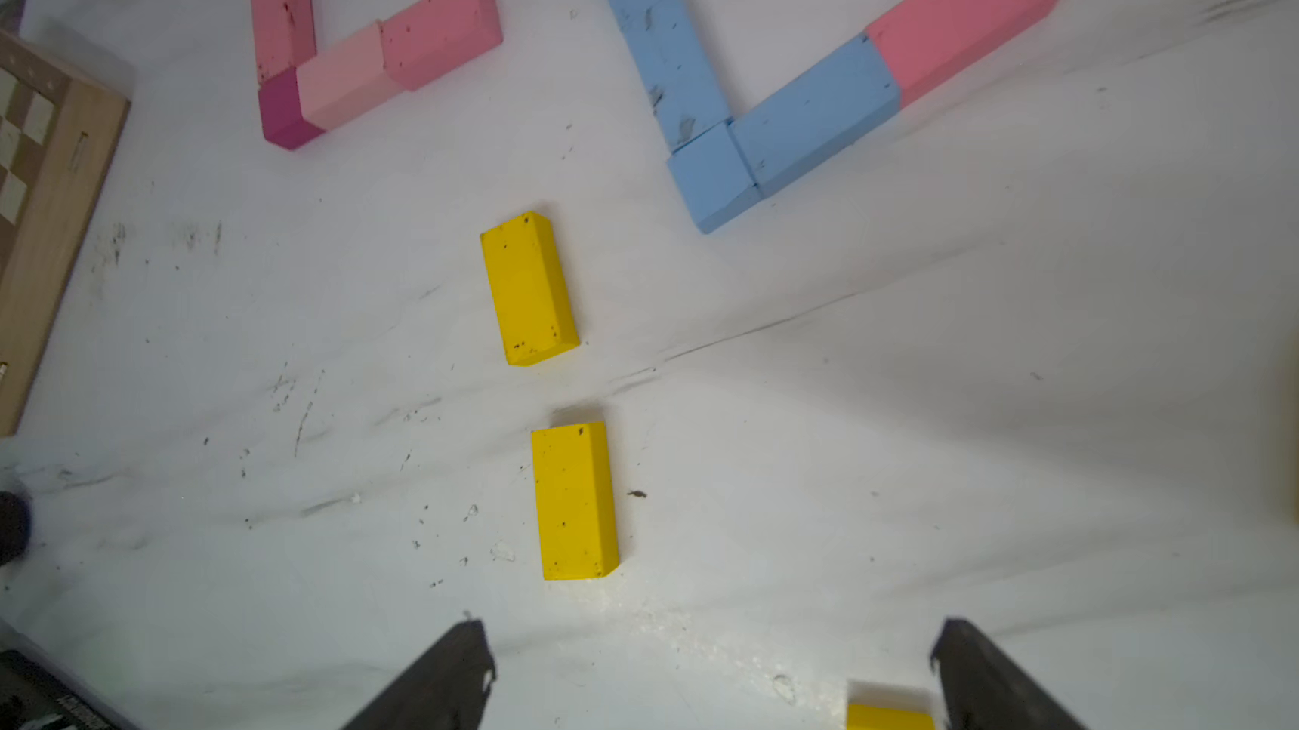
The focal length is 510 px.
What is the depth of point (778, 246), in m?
0.212
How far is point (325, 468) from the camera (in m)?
0.274
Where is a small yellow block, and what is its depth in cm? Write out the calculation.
Location: (571, 487)
Edges: (537, 505), (612, 498)
Size in pixels = sqrt((612 - 537)^2 + (505 - 498)^2) = 75 px
Actual size: about 3.3 cm
Depth = focal length * actual size / size in pixels = 510 * 3.3 / 75 = 22.4 cm
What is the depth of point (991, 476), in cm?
18.5
